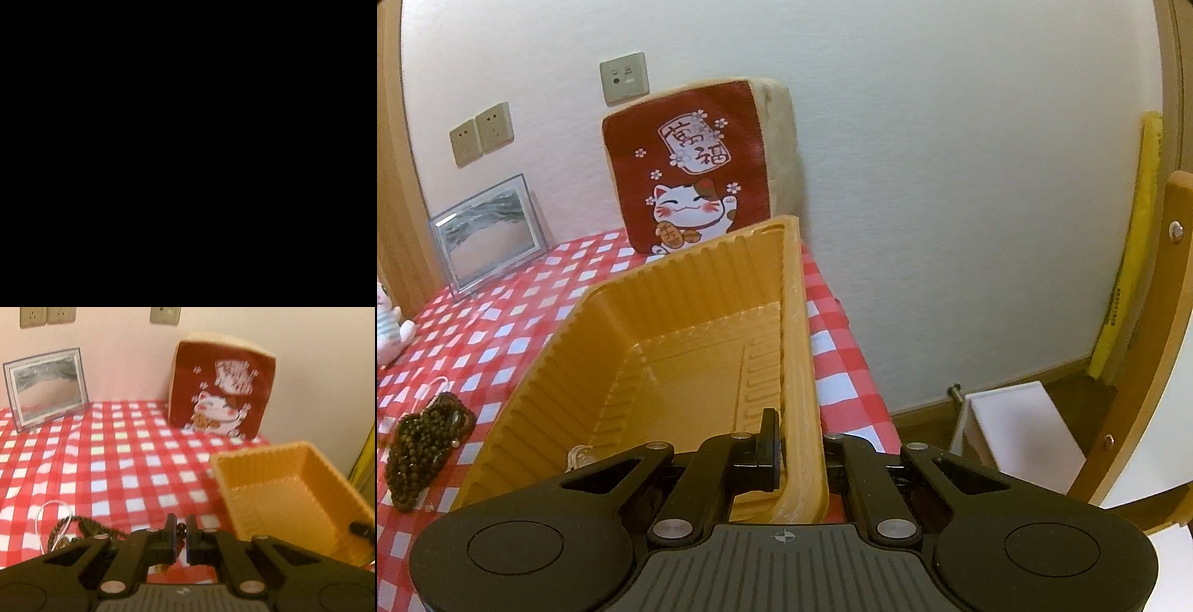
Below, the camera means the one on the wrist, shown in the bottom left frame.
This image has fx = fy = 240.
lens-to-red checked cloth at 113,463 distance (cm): 44.6
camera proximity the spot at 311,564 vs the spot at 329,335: spot at 311,564
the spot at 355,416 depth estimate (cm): 107.8
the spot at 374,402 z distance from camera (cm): 106.2
